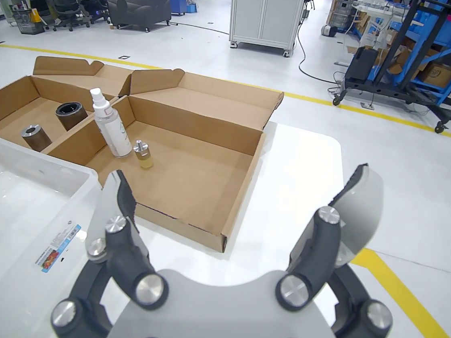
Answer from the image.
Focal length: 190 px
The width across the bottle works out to 4.1 cm.
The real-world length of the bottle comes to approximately 13.7 cm.
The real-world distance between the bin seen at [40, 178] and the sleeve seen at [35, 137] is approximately 9.6 cm.
